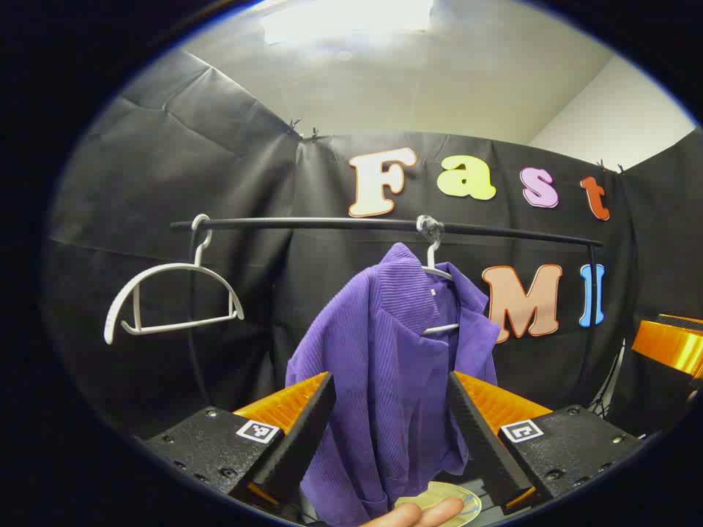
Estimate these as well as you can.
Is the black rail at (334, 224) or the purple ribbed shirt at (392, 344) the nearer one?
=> the purple ribbed shirt
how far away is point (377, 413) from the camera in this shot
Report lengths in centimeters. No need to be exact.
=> about 18 centimeters
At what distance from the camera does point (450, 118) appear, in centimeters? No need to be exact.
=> about 173 centimeters
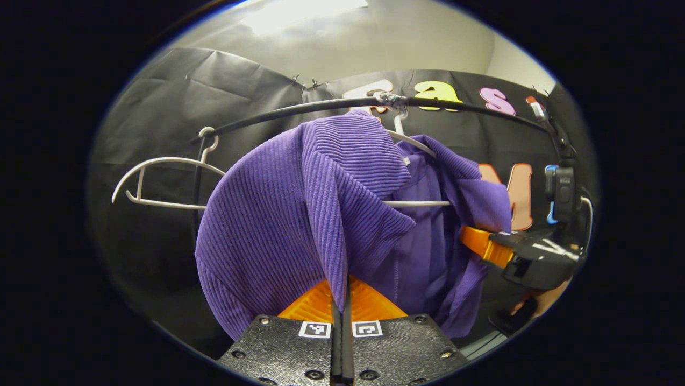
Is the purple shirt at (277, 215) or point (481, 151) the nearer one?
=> the purple shirt at (277, 215)
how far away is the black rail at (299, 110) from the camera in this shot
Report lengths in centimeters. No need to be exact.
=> about 23 centimeters
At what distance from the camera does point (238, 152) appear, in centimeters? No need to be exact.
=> about 51 centimeters
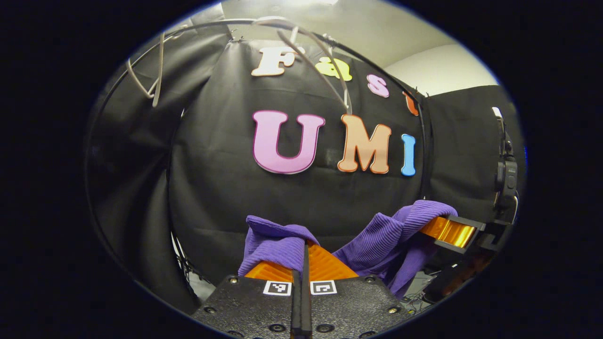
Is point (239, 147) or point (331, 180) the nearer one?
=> point (239, 147)
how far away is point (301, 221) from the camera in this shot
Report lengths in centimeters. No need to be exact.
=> about 58 centimeters
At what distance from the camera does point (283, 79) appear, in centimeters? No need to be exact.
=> about 57 centimeters
